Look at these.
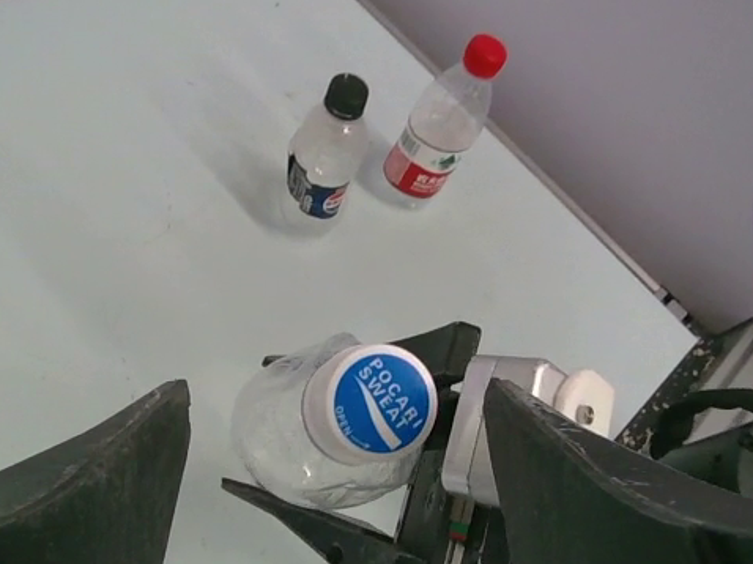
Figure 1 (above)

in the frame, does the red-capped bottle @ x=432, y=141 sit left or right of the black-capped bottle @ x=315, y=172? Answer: Right.
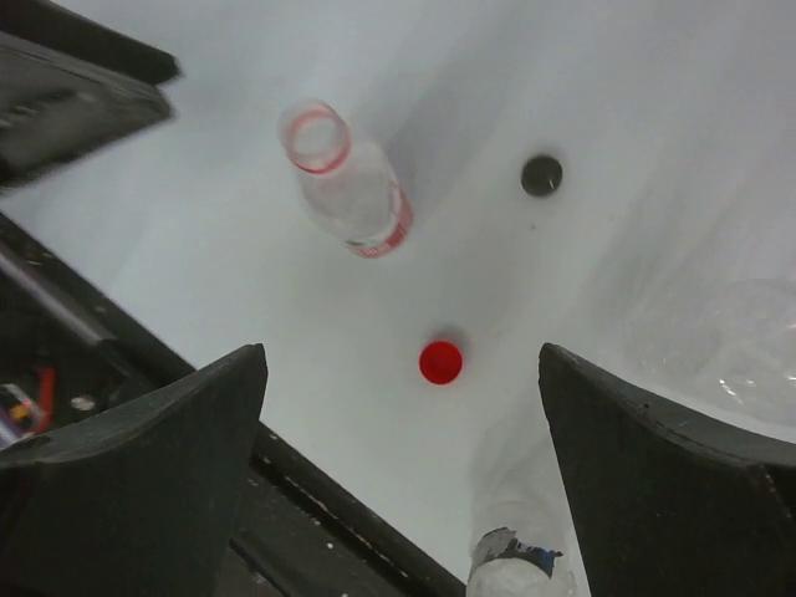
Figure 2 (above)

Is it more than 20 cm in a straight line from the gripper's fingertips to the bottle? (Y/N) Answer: N.
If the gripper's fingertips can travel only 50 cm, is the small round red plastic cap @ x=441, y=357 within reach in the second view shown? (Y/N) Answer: Y.
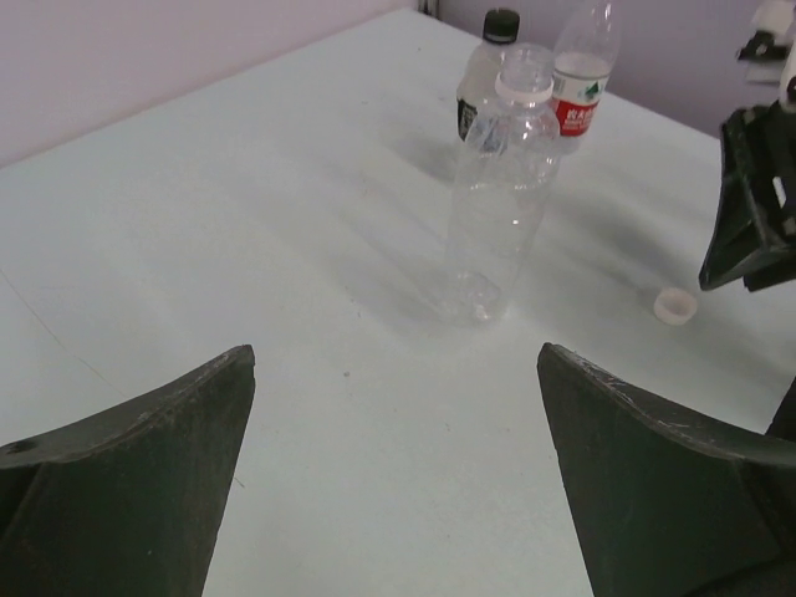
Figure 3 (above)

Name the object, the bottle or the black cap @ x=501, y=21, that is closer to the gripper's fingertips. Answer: The bottle.
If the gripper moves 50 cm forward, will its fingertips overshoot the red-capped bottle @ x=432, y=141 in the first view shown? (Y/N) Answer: Y.
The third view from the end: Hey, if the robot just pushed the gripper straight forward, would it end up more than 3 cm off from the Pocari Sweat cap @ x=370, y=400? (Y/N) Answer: N.
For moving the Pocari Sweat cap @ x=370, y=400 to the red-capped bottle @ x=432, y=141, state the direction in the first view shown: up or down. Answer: Up.
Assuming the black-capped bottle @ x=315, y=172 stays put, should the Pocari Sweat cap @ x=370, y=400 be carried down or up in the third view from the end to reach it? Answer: Up.
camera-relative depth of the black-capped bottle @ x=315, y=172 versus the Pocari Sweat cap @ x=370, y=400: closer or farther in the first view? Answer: Farther.
